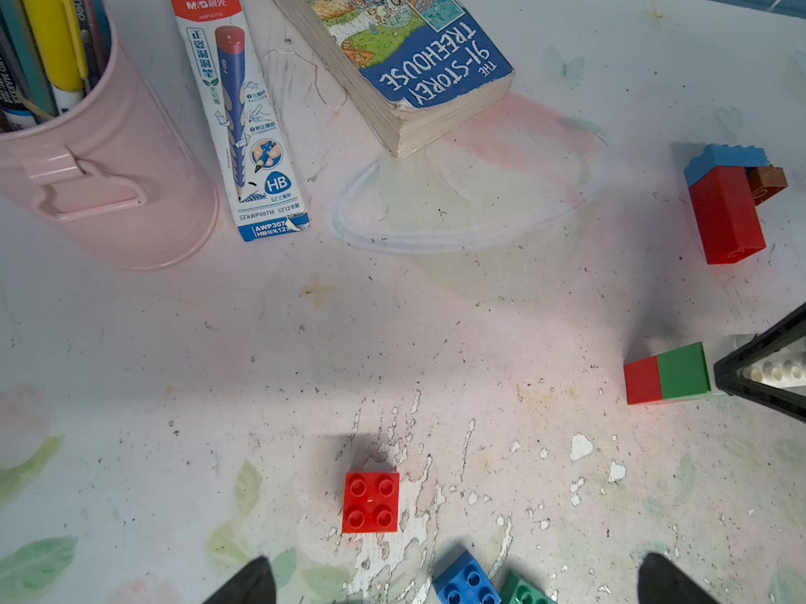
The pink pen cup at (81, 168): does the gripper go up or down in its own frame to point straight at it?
up
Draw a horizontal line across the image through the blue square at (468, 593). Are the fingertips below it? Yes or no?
no
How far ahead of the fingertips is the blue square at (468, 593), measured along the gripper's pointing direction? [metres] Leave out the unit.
0.085
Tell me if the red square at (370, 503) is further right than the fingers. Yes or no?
no
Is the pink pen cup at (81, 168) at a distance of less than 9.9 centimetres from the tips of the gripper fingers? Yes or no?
no
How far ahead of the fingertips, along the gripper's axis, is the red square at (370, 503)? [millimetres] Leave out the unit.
94
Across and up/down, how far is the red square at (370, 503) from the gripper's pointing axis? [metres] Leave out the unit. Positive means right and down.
-0.050, 0.085
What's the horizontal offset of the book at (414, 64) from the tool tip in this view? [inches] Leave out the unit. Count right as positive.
-1.3
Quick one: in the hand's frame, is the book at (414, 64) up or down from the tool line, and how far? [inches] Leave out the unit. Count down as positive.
-5.7
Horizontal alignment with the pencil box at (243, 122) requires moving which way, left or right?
left
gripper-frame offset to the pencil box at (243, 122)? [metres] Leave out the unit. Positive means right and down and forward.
-0.155, -0.105, 0.251
